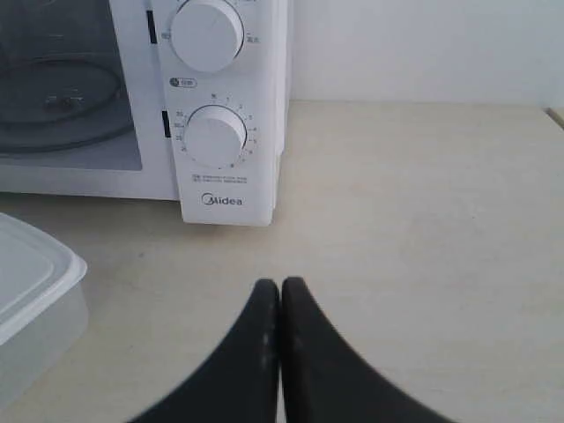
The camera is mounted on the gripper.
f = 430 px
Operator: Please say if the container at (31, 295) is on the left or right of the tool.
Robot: Left.
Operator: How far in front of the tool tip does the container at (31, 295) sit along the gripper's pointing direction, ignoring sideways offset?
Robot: About 13.3 cm.
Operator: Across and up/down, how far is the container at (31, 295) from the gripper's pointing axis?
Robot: Left: 15.3 cm; down: 8.3 cm.
